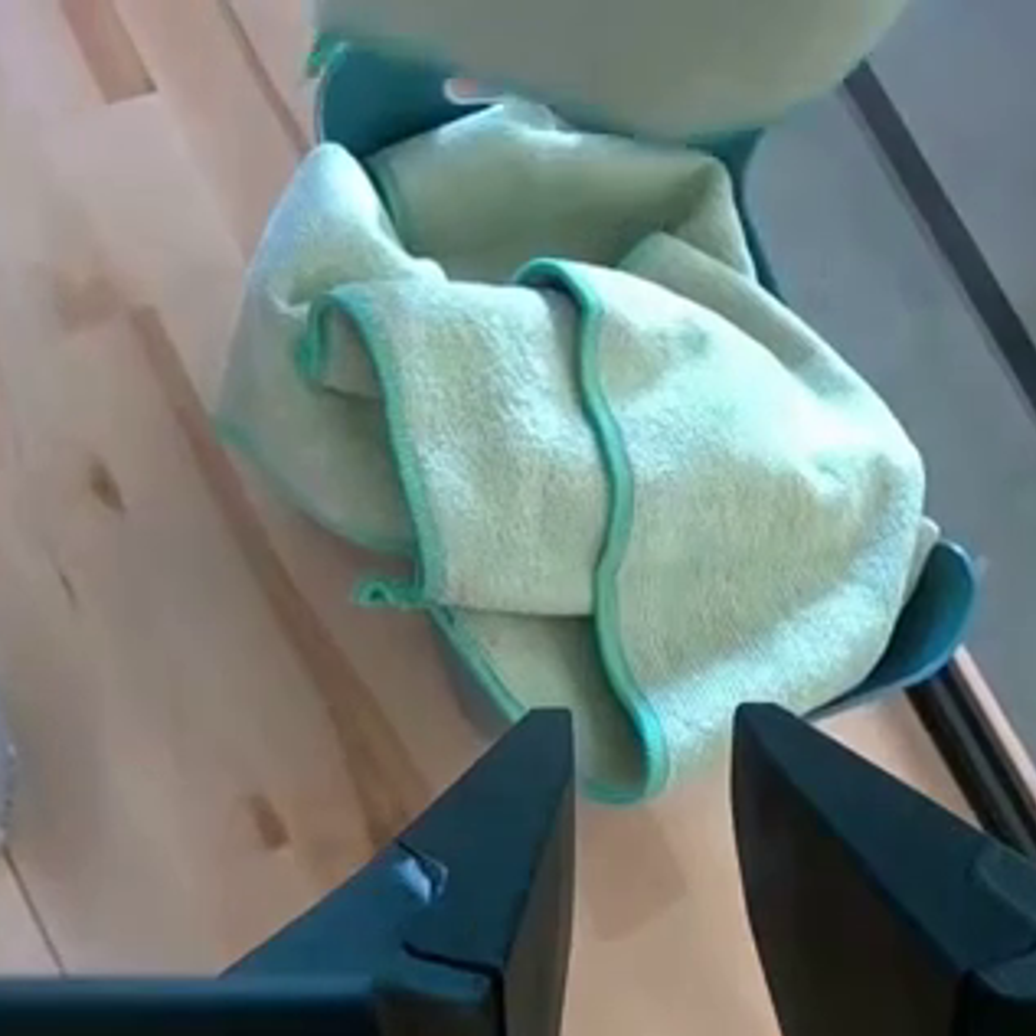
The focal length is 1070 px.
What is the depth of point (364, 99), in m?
0.38
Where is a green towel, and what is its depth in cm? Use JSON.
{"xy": [534, 397], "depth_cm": 29.1}
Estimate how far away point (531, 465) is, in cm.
28.6
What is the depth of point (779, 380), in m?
0.36
